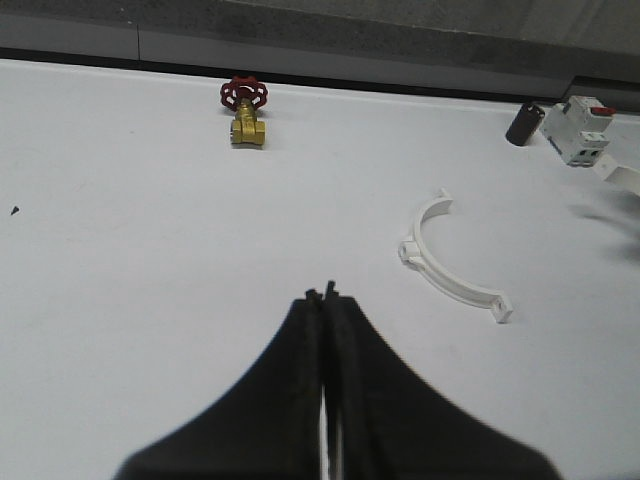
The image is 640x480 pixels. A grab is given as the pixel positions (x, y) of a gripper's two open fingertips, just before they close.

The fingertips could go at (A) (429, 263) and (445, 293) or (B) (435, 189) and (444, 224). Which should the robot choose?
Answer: B

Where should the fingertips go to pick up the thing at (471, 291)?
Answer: [[406, 282], [467, 275]]

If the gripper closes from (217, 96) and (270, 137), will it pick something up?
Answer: Yes

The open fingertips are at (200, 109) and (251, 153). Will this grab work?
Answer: No

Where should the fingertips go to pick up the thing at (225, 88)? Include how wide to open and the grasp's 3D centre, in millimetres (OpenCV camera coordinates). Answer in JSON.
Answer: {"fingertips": [[224, 117], [264, 116]], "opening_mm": 44, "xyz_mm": [-83, -110, 533]}

